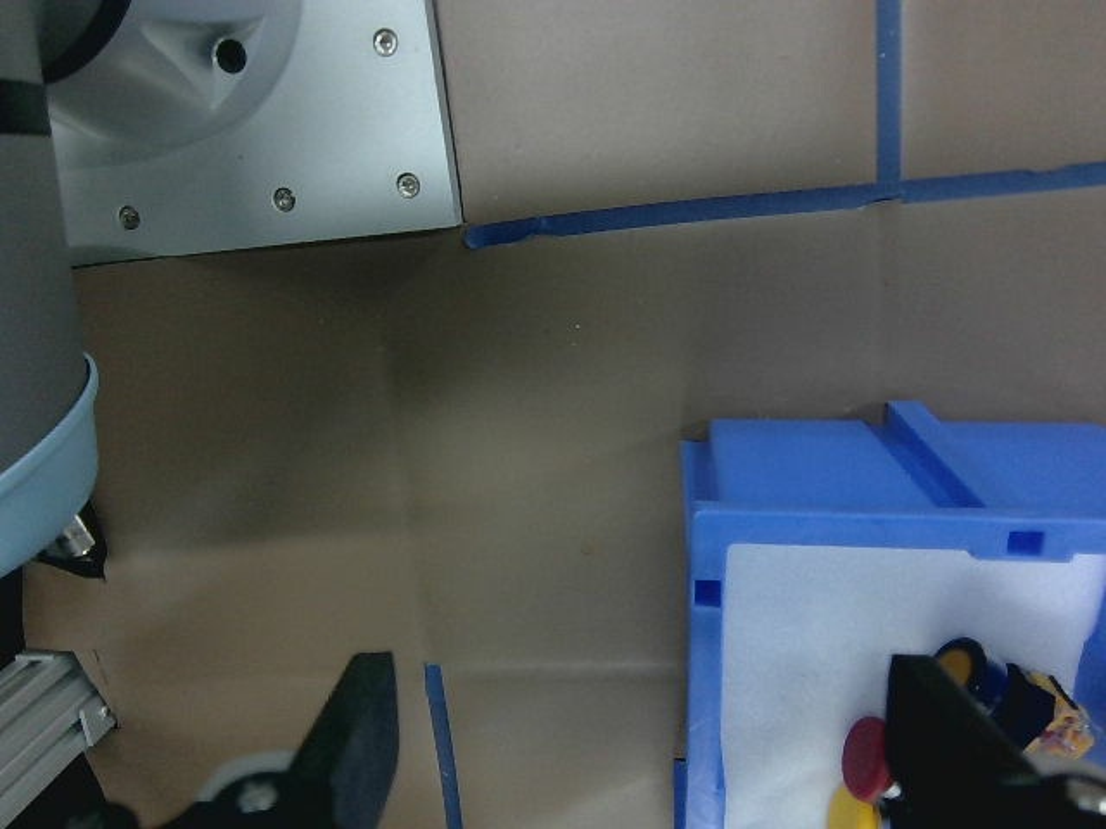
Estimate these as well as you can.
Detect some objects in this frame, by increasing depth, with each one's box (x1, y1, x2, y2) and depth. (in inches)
1. blue plastic bin: [674, 402, 1106, 829], 11.5 in
2. dark blue cylindrical object: [935, 637, 1009, 713], 13.8 in
3. red round object: [842, 717, 893, 803], 14.5 in

